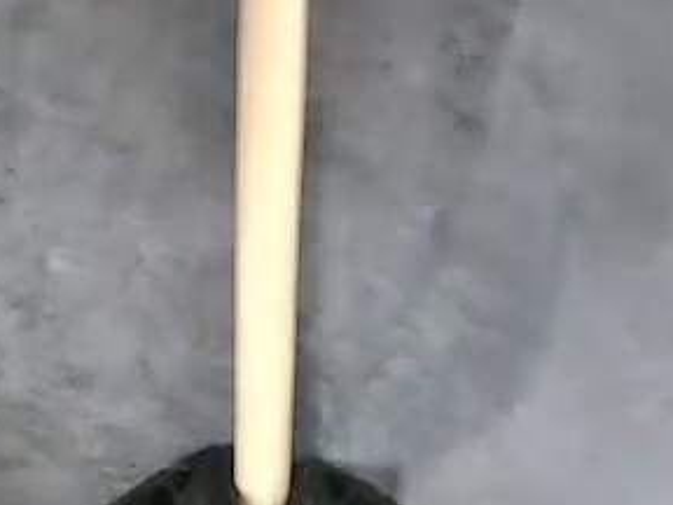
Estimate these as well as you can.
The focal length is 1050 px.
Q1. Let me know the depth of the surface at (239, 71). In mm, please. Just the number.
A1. 98

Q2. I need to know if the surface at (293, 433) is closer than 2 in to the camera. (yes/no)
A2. No

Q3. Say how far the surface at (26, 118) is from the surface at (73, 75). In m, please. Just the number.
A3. 0.006

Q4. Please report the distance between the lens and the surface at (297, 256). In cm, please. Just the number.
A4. 10.6

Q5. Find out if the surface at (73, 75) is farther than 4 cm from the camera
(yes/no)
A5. Yes

